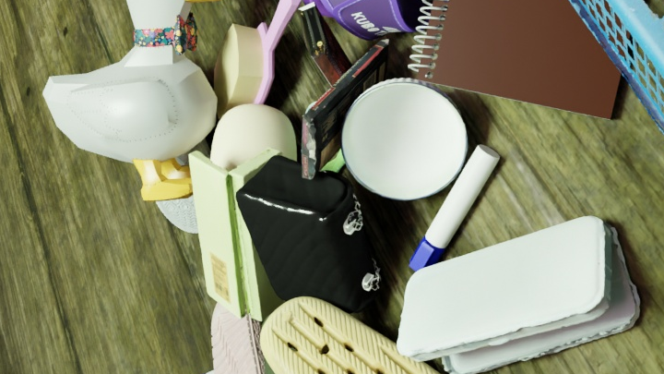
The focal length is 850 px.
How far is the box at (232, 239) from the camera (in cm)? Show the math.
Edges: (259, 154), (259, 322)
Physical size ≈ 18.0 cm
Size in pixels = 322 − 154 = 168 px
Depth = focal length × physical size / size in pixels = 850 × 18.0 / 168 = 91.1 cm
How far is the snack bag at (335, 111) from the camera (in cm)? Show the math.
Edges: (386, 39), (302, 177)
Physical size ≈ 15.5 cm
Size in pixels = √((386 − 302)² + (177 − 39)²) = 162 px
Depth = focal length × physical size / size in pixels = 850 × 15.5 / 162 = 81.3 cm
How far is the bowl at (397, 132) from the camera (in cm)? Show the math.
Edges: (341, 139), (468, 139)
Physical size ≈ 12.0 cm
Size in pixels = 468 − 341 = 127 px
Depth = focal length × physical size / size in pixels = 850 × 12.0 / 127 = 80.3 cm
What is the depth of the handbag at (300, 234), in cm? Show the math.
Edges: (282, 156), (342, 309)
Physical size ≈ 16.5 cm
Size in pixels = √((342 − 282)² + (309 − 156)²) = 164 px
Depth = focal length × physical size / size in pixels = 850 × 16.5 / 164 = 85.5 cm
